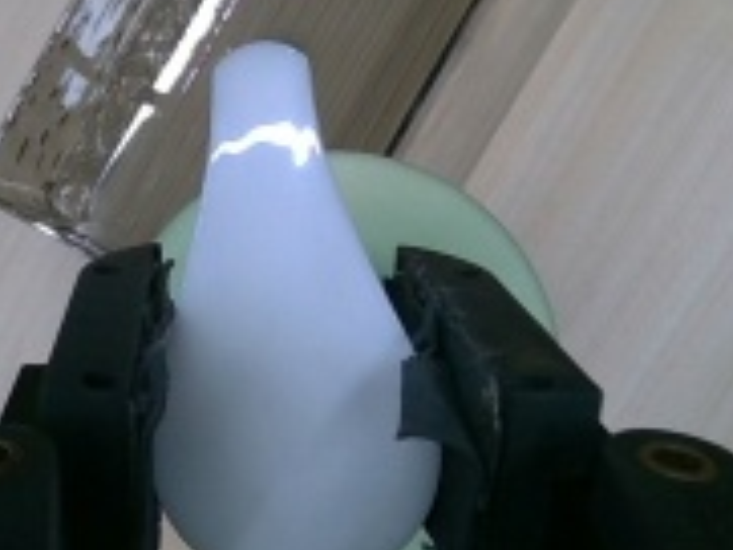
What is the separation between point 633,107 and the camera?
43.7cm

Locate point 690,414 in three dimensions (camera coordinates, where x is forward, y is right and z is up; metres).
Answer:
(0.436, 0.145, -0.064)

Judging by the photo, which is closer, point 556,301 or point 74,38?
point 74,38

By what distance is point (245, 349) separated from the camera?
0.323 feet

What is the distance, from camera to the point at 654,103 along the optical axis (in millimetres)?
437

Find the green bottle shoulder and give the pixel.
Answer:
(479, 224)

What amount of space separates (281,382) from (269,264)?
1.5 cm

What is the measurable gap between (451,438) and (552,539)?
13mm

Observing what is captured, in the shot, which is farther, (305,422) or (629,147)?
(629,147)

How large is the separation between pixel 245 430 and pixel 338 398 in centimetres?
1.1

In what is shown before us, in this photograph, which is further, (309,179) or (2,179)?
(2,179)

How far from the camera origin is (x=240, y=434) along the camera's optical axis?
0.313 ft

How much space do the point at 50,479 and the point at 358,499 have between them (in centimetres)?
3.8

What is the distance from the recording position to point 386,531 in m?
0.097

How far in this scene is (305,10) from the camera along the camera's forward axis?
439mm

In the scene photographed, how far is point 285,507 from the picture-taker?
9.5 cm

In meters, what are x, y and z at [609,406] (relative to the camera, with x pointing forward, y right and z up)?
(0.437, 0.110, -0.061)

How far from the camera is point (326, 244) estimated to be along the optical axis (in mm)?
105
